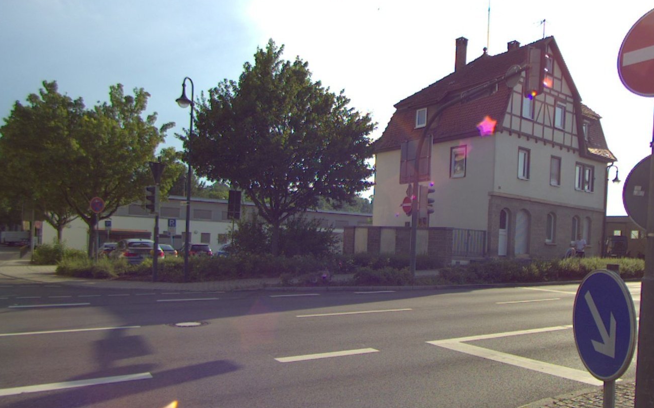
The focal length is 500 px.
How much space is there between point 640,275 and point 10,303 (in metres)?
11.6

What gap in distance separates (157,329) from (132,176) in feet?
46.6

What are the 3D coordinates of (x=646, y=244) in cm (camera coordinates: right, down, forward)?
(221, 27, 331)

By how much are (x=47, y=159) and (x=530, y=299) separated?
58.9 ft

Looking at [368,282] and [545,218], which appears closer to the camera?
[368,282]

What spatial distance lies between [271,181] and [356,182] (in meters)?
3.58

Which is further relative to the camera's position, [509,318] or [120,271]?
[120,271]

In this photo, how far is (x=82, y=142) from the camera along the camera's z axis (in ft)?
69.0

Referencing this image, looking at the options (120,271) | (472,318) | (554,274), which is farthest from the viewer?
(554,274)

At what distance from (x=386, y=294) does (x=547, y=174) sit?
16.7 m

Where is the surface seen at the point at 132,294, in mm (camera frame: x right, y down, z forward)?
(-4905, 2217, 12759)

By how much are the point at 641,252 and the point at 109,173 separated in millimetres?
22664

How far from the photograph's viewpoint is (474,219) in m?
24.2

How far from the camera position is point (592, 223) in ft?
95.6

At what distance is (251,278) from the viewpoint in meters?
16.5

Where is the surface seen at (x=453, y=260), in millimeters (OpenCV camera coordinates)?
(5833, 2504, 22398)

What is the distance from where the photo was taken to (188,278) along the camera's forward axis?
669 inches

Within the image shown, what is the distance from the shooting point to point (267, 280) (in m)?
16.1

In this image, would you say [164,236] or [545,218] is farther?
[164,236]

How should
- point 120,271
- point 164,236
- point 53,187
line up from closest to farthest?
point 120,271
point 53,187
point 164,236

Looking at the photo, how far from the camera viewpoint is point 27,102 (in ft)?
65.2

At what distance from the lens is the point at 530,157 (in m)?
25.5

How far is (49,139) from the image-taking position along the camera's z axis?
21.9 meters
